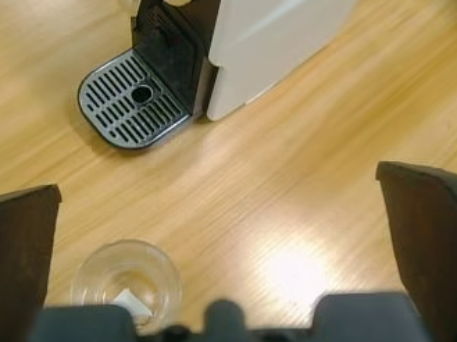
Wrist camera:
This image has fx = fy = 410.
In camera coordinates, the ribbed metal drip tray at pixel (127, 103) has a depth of 361mm.
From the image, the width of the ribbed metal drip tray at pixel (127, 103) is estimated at 74mm.
